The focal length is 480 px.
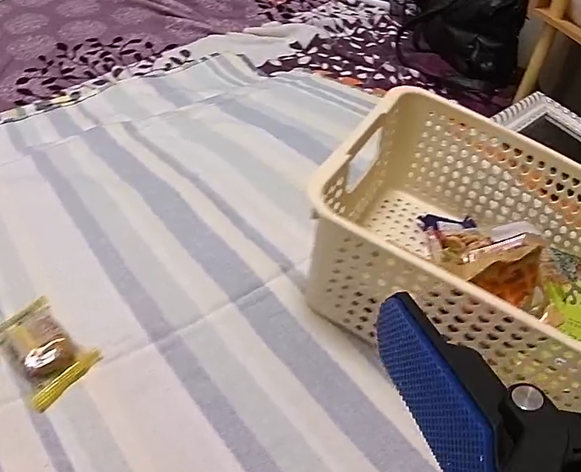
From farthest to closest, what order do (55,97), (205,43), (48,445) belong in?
(205,43), (55,97), (48,445)

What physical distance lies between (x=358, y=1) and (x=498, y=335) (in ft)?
3.372

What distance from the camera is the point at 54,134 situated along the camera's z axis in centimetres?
57.0

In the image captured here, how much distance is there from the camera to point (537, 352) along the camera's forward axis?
246mm

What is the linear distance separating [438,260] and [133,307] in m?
0.230

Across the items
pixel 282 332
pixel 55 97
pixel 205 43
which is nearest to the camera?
pixel 282 332

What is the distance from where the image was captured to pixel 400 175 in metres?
0.442

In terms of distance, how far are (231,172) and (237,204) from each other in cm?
4.9

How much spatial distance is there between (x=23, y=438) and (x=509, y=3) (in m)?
0.955

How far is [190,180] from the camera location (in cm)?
44.0

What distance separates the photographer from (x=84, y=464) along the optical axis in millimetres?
243

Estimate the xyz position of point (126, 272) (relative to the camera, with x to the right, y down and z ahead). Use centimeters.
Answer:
(-12.4, 3.0, 35.1)

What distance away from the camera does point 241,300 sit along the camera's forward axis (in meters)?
0.347

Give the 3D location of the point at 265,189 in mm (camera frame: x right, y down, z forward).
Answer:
(-23, -43, 438)

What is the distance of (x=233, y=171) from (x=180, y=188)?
56mm

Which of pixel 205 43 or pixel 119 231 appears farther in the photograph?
pixel 205 43

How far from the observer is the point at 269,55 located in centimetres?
81.0

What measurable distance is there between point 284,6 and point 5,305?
0.896 metres

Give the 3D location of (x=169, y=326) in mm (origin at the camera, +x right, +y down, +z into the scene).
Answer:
(-81, 65, 323)

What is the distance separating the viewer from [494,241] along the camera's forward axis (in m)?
0.336

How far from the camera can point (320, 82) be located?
0.632 m

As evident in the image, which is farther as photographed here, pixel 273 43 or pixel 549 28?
pixel 273 43

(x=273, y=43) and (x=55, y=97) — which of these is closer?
(x=55, y=97)
